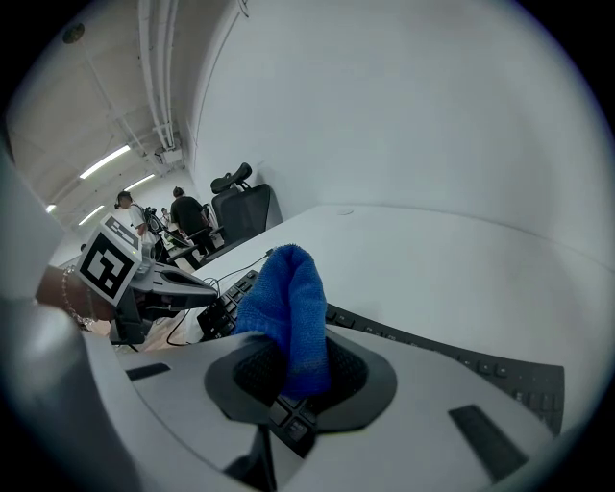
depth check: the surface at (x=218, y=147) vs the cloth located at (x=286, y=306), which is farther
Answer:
I'd go with the surface at (x=218, y=147).
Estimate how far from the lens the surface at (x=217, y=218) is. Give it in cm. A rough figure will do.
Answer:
151 centimetres or so.
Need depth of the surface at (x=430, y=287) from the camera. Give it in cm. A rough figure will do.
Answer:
That's 15 centimetres.
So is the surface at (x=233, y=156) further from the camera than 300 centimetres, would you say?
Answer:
nope
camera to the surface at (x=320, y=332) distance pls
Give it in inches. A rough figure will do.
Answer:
Looks like 3 inches.
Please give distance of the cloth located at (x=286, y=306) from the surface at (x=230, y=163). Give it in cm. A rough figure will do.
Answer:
Roughly 156 centimetres.
